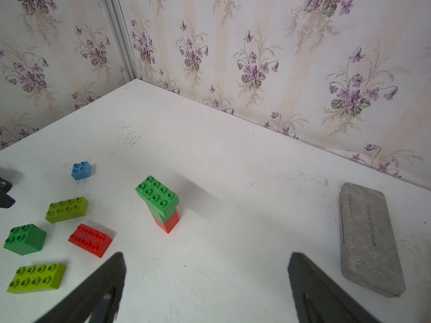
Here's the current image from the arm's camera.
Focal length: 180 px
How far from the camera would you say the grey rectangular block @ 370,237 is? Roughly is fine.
11 inches from the camera.
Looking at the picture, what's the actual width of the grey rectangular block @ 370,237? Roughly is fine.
Best guess: 3 inches.
